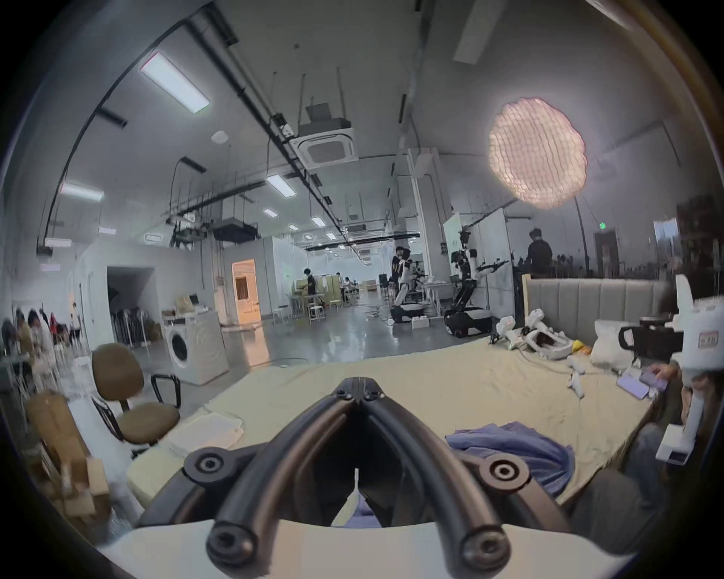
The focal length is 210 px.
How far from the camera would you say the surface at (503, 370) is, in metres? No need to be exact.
0.81 metres
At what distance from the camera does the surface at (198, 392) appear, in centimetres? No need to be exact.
175 centimetres
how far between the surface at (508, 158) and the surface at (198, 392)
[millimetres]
3722 millimetres
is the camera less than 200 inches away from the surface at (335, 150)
yes
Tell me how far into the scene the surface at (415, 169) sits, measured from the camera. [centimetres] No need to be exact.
448 centimetres
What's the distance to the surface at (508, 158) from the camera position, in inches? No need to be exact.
47 inches
